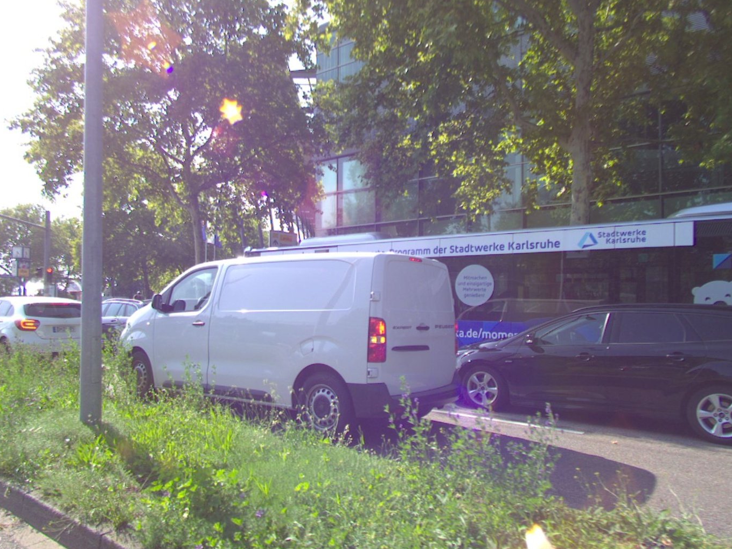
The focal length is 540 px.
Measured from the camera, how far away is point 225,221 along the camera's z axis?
88.4 ft

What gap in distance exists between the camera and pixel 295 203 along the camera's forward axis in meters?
26.2

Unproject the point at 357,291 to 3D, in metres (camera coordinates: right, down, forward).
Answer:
(-0.09, 0.15, 5.12)

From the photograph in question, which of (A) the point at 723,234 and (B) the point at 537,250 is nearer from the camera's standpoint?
(A) the point at 723,234

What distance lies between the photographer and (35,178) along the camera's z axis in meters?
21.4

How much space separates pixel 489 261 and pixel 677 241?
3.32 m

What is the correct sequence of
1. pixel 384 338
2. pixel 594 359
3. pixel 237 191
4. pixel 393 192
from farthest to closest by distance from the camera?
pixel 237 191
pixel 393 192
pixel 594 359
pixel 384 338

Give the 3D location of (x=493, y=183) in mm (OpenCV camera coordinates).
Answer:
(4431, -3088, 19124)

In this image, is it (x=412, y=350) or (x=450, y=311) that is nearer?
(x=412, y=350)

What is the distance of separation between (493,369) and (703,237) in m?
4.08

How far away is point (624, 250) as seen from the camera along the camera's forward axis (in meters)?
9.04

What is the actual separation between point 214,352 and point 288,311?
1203 mm

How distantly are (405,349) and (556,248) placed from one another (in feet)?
18.0

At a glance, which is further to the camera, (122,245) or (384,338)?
(122,245)

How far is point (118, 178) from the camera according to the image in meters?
24.6

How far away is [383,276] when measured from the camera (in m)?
5.12

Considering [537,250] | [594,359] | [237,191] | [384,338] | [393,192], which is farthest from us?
[237,191]

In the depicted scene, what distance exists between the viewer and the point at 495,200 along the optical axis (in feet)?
63.6

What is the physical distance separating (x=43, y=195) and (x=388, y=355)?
2142 centimetres

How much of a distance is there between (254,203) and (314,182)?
6.47m

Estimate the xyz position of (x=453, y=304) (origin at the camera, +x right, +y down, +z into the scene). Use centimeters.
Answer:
(99, 33, 621)

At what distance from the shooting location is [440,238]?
11.0m

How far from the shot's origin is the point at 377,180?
739 inches
